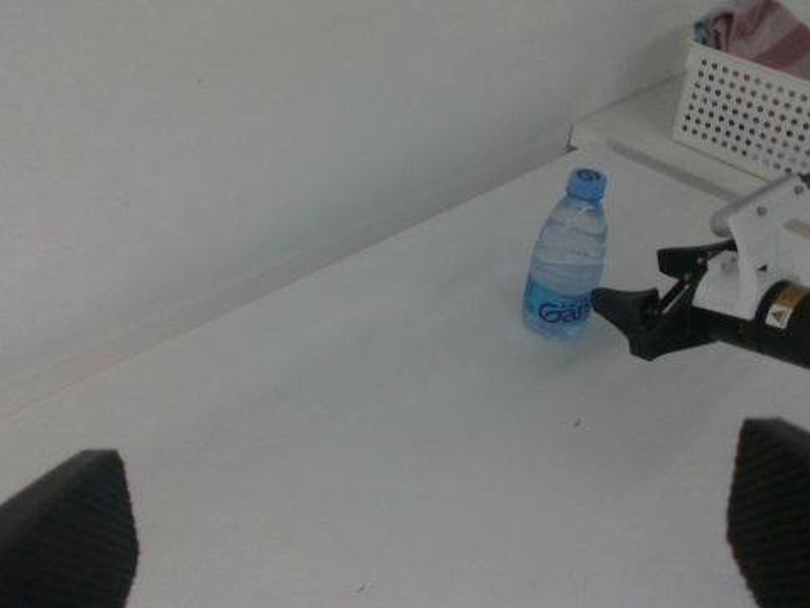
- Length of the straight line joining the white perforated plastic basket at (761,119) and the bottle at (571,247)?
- From the white perforated plastic basket at (761,119) to the bottle at (571,247) it is 421 millimetres.
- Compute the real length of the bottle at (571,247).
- The real-world length of the bottle at (571,247) comes to approximately 157 millimetres.
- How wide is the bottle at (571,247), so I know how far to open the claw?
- The bottle at (571,247) is approximately 59 millimetres in width.
